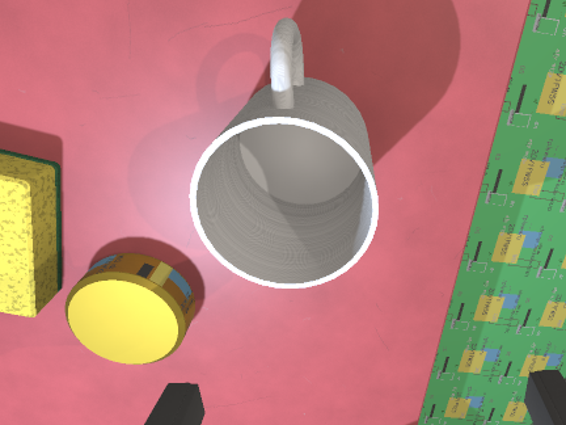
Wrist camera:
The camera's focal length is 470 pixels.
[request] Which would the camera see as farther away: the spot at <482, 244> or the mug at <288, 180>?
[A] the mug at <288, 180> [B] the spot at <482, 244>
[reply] B
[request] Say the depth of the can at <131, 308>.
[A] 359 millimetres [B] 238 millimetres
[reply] A
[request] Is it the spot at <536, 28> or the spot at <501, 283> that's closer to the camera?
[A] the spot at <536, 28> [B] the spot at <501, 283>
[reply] A
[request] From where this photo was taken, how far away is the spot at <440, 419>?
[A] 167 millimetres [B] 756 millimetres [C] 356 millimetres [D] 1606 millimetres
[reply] D
